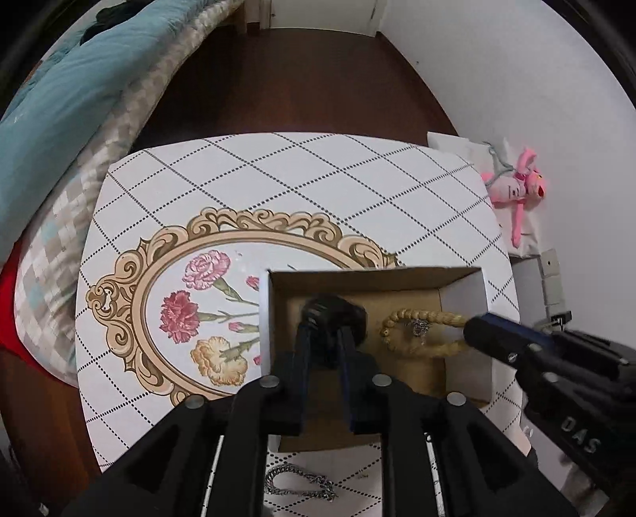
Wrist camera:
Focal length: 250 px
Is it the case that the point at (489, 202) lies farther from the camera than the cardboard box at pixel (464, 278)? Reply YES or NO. YES
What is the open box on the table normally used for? Holding or storing things
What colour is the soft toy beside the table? The soft toy is pink.
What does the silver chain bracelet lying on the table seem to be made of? Metal
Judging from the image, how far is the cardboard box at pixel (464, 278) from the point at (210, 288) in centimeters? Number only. 23.2
